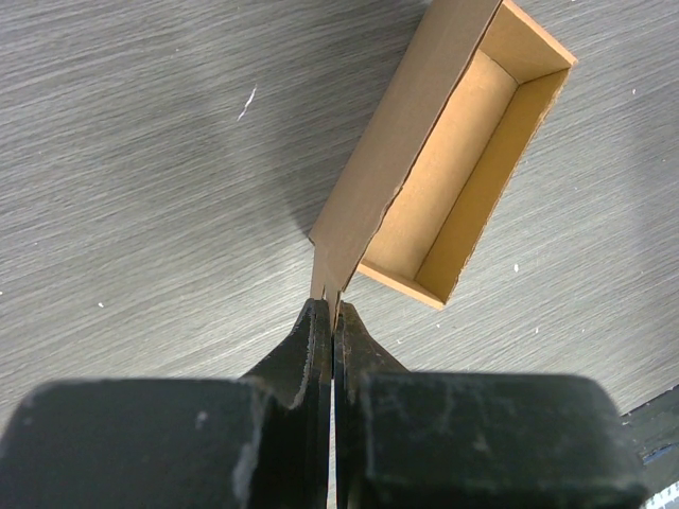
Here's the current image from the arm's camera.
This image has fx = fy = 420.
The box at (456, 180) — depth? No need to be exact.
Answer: ~12 inches
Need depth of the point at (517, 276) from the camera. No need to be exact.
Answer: ~13 inches
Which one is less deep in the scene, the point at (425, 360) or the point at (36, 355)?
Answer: the point at (36, 355)
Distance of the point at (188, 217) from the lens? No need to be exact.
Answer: ~11 inches
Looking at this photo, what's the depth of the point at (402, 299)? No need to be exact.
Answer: ~13 inches
